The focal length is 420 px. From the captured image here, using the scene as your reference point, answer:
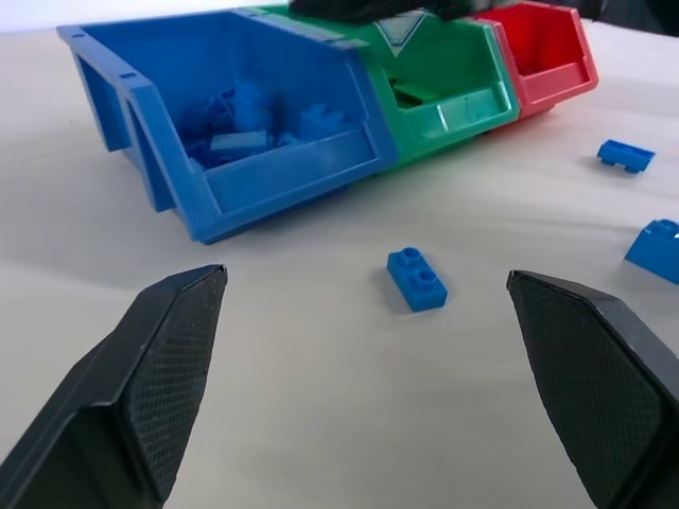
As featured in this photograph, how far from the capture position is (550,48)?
0.375m

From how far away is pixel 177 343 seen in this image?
2.81 inches

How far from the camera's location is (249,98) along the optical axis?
0.293 m

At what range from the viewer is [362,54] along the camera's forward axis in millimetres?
235

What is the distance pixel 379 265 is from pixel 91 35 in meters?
0.222

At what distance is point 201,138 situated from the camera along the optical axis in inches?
11.49

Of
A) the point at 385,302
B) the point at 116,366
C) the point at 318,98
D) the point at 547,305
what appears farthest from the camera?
the point at 318,98

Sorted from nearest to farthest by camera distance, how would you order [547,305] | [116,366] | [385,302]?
[116,366]
[547,305]
[385,302]

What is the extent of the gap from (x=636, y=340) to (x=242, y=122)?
277mm

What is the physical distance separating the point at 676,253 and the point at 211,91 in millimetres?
292

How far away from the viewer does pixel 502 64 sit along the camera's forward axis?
298mm

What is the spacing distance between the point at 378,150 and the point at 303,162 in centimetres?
4.4

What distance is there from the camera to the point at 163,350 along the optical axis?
0.219ft

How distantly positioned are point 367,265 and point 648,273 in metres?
0.145

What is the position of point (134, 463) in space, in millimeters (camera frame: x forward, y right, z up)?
(61, -30, -31)

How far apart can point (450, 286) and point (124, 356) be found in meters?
0.162

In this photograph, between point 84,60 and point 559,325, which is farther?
point 84,60

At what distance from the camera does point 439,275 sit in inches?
8.09

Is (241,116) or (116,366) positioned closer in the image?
(116,366)

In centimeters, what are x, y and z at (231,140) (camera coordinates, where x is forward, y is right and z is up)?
(25.9, -6.7, 7.2)

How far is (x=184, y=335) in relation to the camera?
7.5 cm

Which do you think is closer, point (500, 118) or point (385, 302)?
point (385, 302)

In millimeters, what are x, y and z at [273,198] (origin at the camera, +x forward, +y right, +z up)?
(206, -33, 28)
